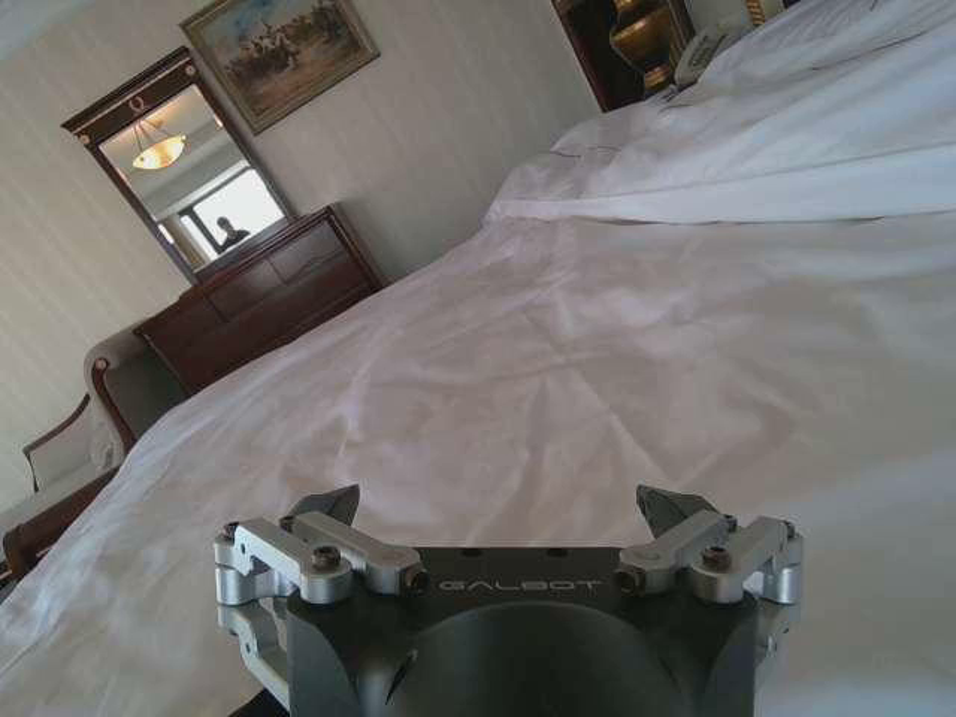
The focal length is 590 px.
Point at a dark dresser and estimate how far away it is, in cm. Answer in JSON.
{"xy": [303, 275], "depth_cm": 292.1}
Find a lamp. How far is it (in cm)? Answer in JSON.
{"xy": [165, 150], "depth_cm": 305.4}
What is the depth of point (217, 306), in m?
2.90
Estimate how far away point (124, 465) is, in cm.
128.6
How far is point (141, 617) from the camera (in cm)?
55.0
